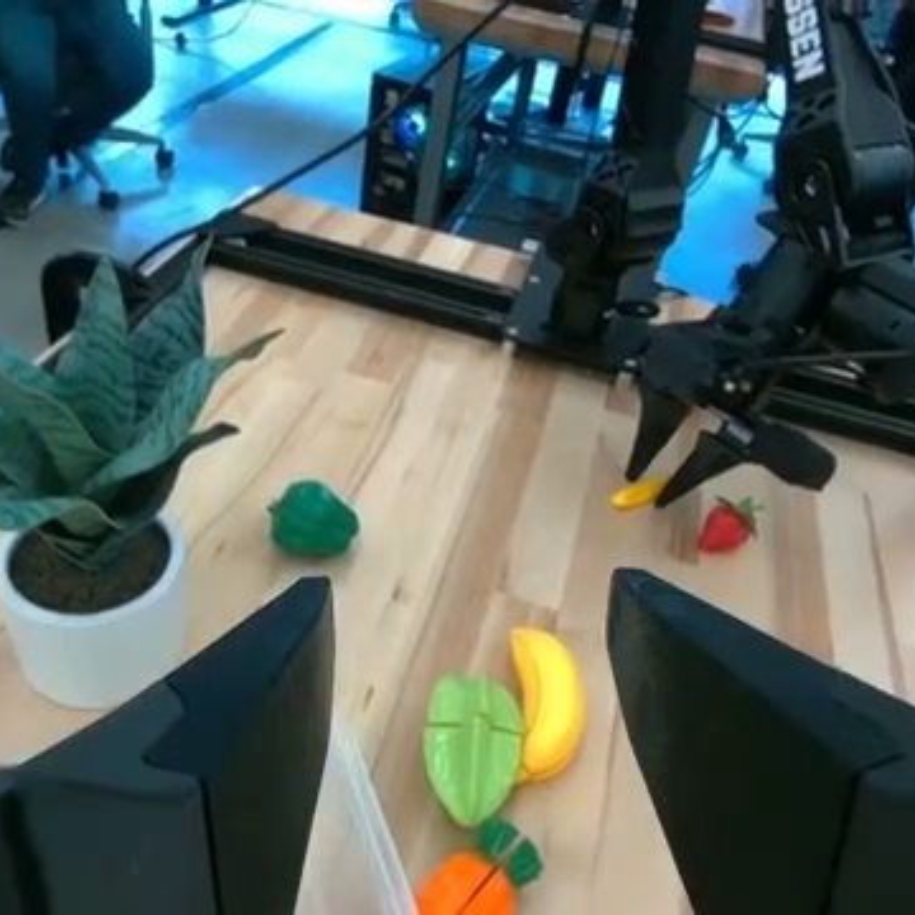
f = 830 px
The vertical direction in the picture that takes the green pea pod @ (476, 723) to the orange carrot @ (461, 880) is down.
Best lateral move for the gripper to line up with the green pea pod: right.
